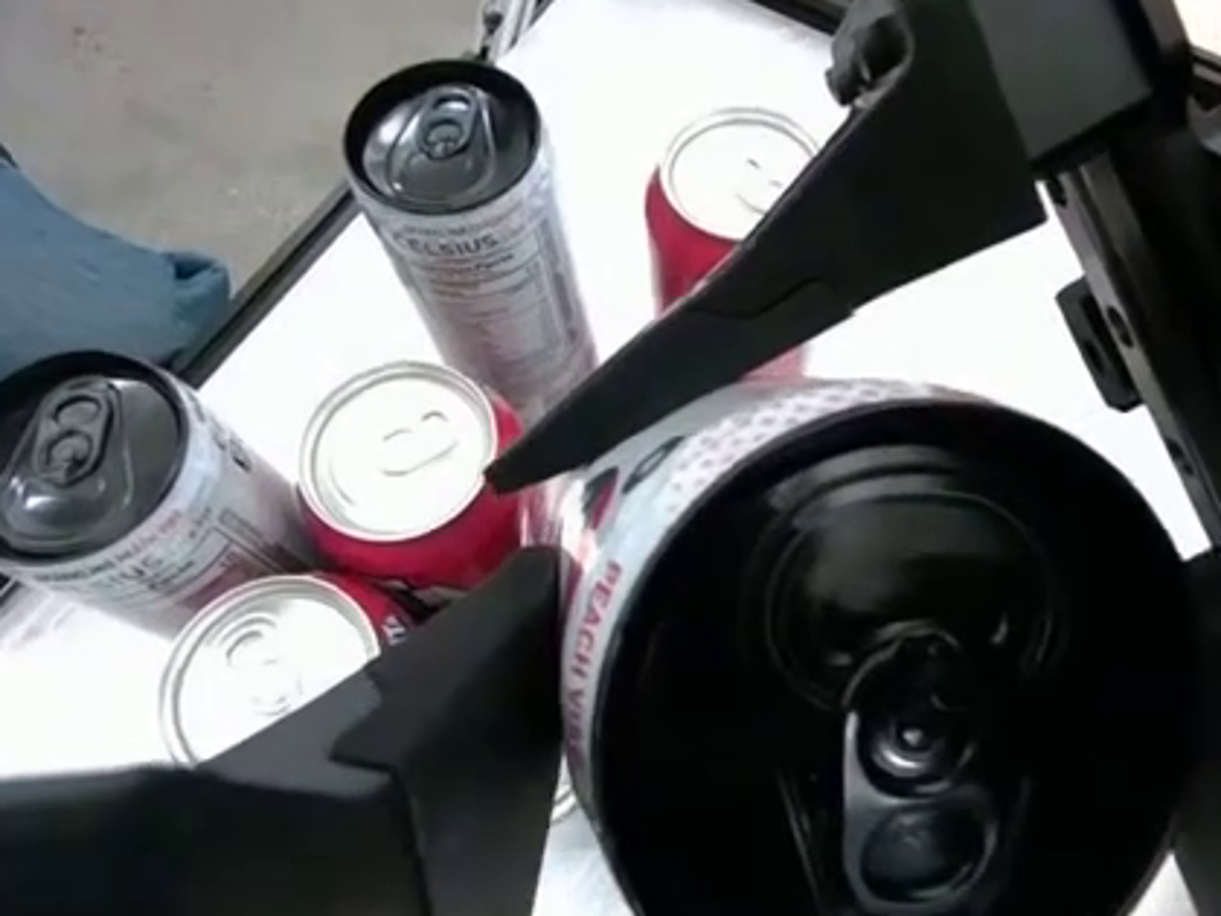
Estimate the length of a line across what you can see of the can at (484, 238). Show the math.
Physical size ≈ 4.7 cm
Opposite edges: (394, 259), (559, 222)
Apparent size = √((559 - 394)² + (259 - 222)²) = 169 px
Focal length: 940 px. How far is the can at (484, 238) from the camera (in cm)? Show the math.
Distance = focal length · physical size / apparent size = 940 · 4.7 / 169 = 26.1 cm
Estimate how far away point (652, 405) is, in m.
0.110
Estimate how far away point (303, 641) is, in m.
0.232
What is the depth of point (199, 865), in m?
0.041
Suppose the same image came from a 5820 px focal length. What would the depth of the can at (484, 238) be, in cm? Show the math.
Distance = focal length · physical size / apparent size = 5820 · 4.7 / 169 = 161.9 cm
